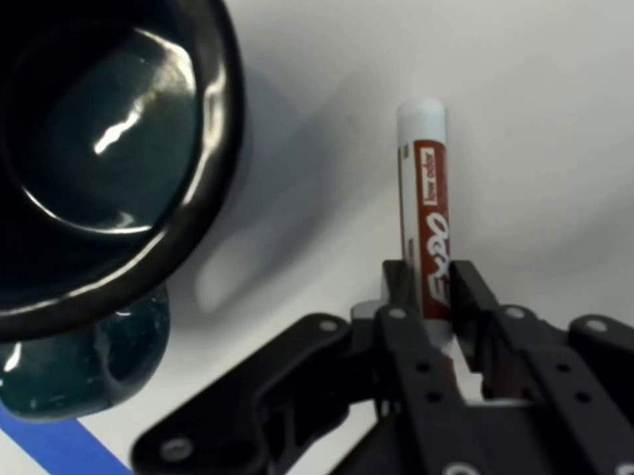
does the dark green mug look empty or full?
the mug looks empty.
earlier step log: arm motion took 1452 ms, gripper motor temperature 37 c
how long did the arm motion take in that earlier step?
the arm motion took 1452 ms.
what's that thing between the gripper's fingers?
it's a white and red expo dry erase marker.
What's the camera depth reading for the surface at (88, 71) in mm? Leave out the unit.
175
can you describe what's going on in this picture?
a black gripper has its fingers around a white and red expo marker over a pale surface. a glossy dark green mug sits off to the left, and there's a strip of blue in the bottom left corner.
